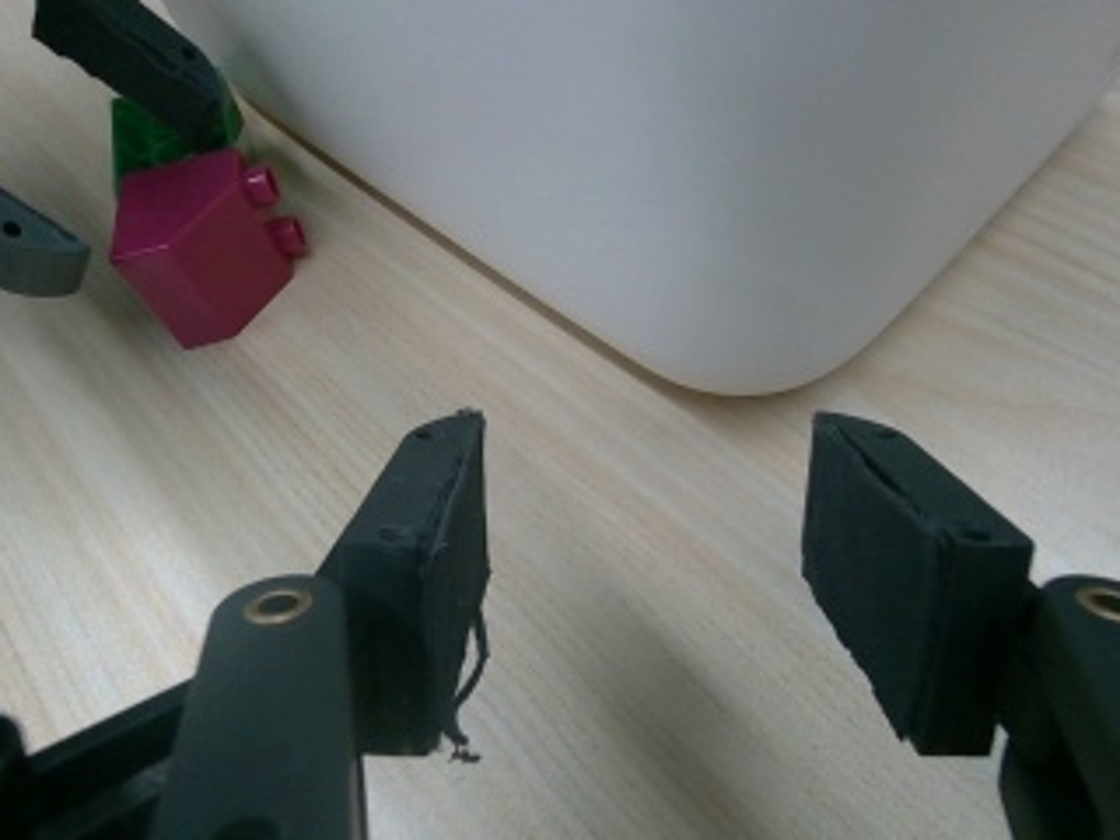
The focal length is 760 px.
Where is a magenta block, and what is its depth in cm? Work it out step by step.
Location: (204, 250)
Endpoints: (137, 293), (272, 176)
Span in the image = √((272 - 137)² + (293 - 176)²) = 179 px
Real span ≈ 4.1 cm
Depth = focal length · real span / span in the image = 760 · 4.1 / 179 = 17.4 cm
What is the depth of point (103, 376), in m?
0.189
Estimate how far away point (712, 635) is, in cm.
13.8
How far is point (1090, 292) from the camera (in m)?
0.170
